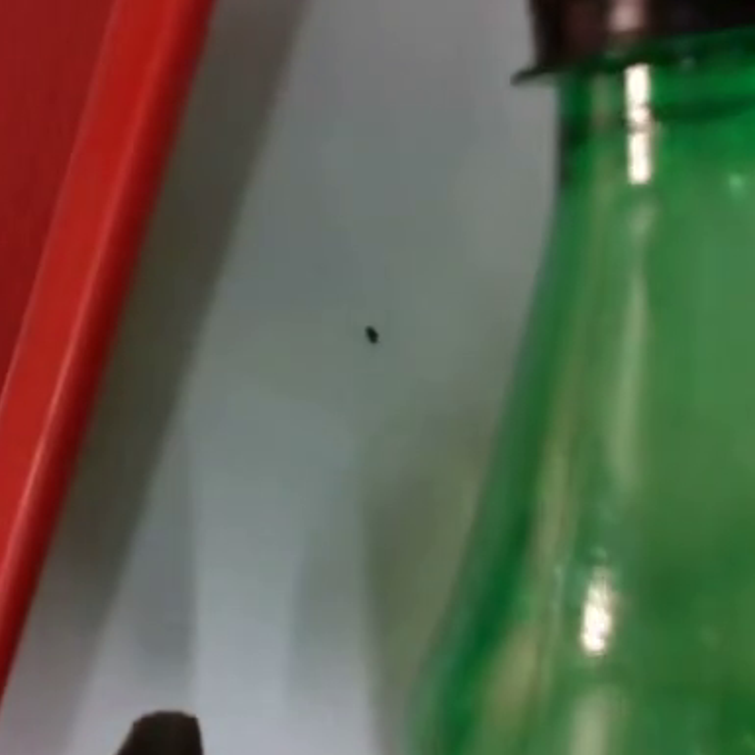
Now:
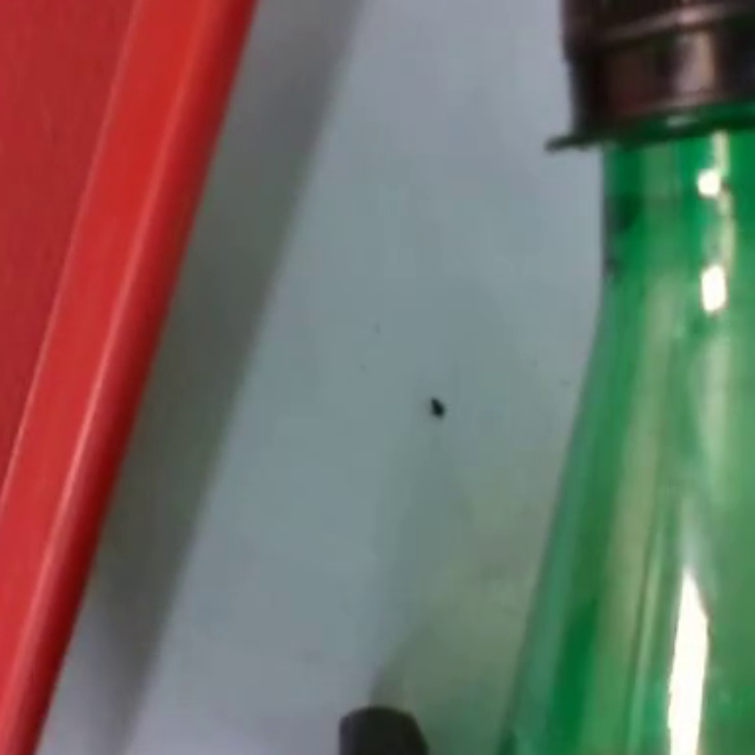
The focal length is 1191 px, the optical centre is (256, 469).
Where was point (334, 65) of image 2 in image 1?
[289, 42]
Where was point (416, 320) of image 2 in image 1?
[356, 260]
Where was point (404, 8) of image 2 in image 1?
out of view
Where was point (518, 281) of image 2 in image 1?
[442, 229]
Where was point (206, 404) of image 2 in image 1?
[178, 330]
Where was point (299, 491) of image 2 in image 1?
[255, 405]
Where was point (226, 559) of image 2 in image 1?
[193, 464]
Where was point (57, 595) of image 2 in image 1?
[50, 483]
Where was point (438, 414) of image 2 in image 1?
[374, 341]
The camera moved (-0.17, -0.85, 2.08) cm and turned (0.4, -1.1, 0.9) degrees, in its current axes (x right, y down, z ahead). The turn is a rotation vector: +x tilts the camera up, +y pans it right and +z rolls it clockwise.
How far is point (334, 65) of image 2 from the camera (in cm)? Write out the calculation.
Match in image 1: (289, 42)
Lens distortion: small
Corrected for the turn = (289, 42) rotated by (-0.4, 1.1, -0.9) degrees = (305, 50)
Disparity in x = 305 - 334 = -29 px
Pixels from centre = 305 - 256 = 49 px
Depth = (focal length * move right - pixels from centre * move ahead) / disparity = (1191 * (-0.17) - 49 * 2.08) / (-29) = (-202.47 - 101.92) / (-29) = -304.39 / (-29) = 10.5 cm
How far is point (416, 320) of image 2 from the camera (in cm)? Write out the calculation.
Match in image 1: (356, 260)
Lens distortion: small
Corrected for the turn = (356, 260) rotated by (-0.4, 1.1, -0.9) degrees = (376, 266)
Disparity in y = 266 - 320 = -54 px
Pixels from centre = 266 - 469 = -203 px
Depth = (focal length * move down - pixels from centre * move ahead) / disparity = (1191 * (-0.85) - (-203) * 2.08) / (-54) = (-1012.35 - (-422.24)) / (-54) = -590.11 / (-54) = 10.9 cm
